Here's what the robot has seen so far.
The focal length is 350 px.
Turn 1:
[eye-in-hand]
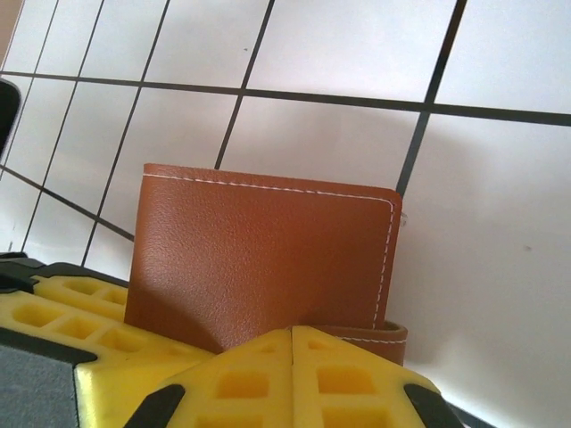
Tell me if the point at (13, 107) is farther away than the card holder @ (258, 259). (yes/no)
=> yes
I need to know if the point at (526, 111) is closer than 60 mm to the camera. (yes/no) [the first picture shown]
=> no
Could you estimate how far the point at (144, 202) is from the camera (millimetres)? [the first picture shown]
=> It's 99 mm away.
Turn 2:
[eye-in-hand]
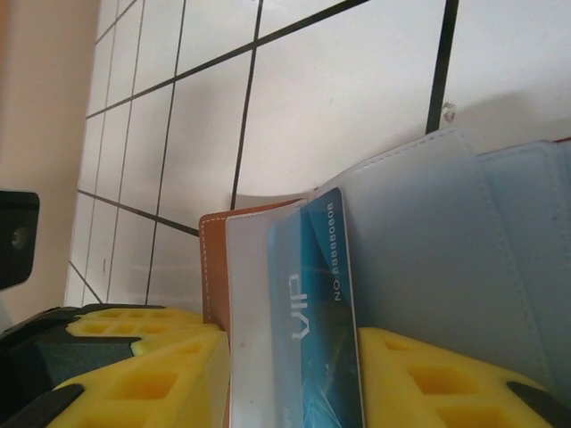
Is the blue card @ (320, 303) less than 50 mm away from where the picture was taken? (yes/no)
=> no
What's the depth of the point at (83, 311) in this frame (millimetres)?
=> I'd estimate 172 mm.
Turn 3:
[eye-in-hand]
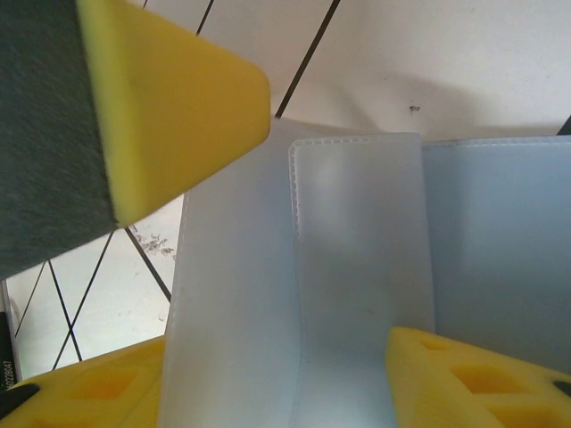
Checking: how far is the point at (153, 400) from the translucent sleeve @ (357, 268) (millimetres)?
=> Just about 61 mm.
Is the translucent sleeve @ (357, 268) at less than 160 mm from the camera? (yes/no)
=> yes
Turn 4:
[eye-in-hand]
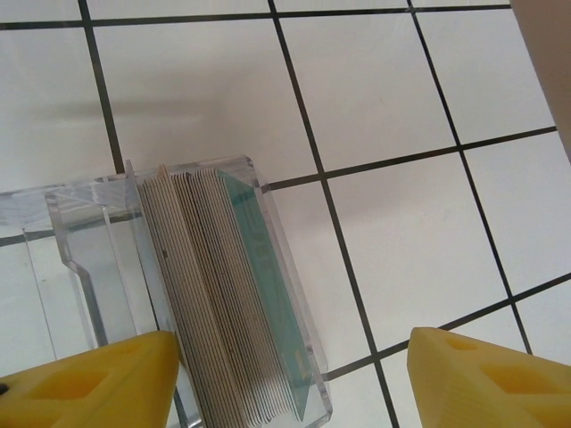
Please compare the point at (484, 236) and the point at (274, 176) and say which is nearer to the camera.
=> Looks like the point at (274, 176).
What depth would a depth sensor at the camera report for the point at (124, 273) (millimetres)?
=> Maybe 157 mm.
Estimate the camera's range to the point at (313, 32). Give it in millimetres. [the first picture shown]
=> It's roughly 171 mm from the lens.
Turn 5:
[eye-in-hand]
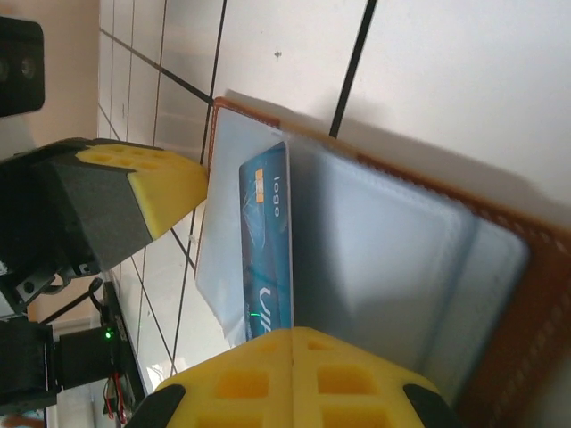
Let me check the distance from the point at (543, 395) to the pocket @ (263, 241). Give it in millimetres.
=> Close to 79 mm.
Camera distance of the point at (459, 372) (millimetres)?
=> Around 74 mm.
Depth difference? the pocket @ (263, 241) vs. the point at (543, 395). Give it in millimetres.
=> Roughly 49 mm.
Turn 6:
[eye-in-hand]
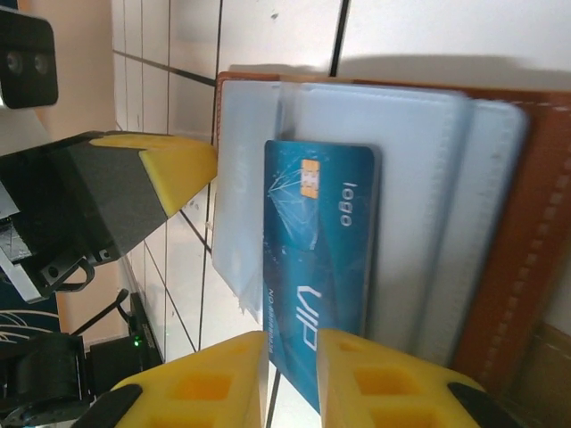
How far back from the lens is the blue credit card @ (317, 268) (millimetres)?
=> I'd say 105 mm.
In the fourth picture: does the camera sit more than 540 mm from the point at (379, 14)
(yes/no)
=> no
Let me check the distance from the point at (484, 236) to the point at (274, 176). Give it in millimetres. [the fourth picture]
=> About 138 mm apart.
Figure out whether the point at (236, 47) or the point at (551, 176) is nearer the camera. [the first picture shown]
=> the point at (551, 176)
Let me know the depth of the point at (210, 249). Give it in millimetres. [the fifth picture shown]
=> Looks like 176 mm.
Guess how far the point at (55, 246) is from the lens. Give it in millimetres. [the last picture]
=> Estimated at 175 mm.
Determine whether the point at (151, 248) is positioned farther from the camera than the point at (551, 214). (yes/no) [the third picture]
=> yes
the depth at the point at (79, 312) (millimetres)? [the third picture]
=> 260 mm.
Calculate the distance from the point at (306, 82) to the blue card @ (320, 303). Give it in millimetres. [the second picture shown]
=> Straight line: 90 mm.
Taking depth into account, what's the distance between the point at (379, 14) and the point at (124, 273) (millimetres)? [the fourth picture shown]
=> I'd say 218 mm.
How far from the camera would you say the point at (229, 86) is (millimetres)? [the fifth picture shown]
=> Close to 167 mm.
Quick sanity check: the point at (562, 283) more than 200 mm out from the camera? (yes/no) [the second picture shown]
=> no
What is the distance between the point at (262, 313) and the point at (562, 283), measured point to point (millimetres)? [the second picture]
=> It comes to 93 mm.
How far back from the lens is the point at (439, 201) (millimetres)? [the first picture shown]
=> 127 mm or so.
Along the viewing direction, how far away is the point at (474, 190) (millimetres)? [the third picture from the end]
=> I'd estimate 223 mm.
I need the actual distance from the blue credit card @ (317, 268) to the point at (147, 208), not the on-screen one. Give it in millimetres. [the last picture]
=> Close to 104 mm.
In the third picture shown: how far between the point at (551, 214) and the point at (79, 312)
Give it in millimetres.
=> Just about 289 mm.
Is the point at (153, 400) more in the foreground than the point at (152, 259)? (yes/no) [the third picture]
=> yes
